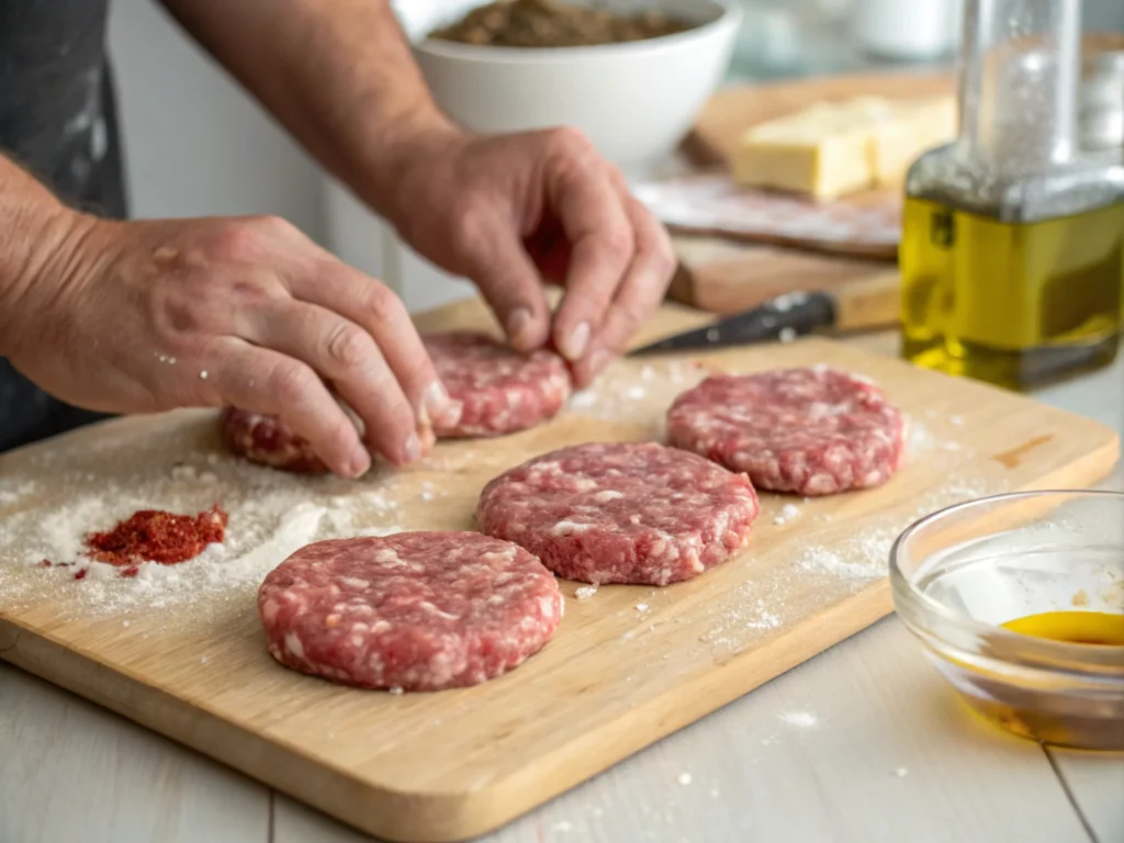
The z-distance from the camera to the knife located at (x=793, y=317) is 0.99 metres.
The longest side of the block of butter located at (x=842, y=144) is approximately 0.11 metres.
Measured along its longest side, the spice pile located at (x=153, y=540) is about 0.06 metres.
